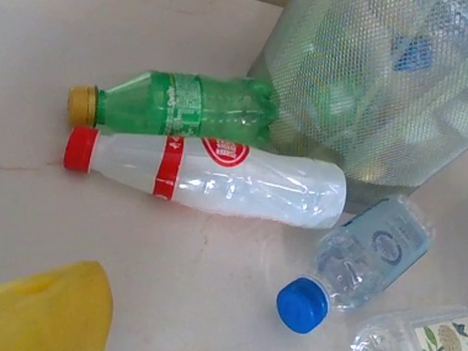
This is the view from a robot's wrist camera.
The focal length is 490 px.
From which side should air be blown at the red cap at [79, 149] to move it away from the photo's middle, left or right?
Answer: right
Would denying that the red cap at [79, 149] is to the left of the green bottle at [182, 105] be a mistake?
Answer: yes
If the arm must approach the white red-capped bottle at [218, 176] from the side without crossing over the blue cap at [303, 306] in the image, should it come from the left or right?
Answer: left
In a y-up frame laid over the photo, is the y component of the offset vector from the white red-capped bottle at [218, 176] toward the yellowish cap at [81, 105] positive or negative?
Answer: positive
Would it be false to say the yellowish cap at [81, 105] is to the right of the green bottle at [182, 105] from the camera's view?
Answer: yes
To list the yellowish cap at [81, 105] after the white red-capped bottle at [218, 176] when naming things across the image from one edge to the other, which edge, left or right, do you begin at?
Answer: right
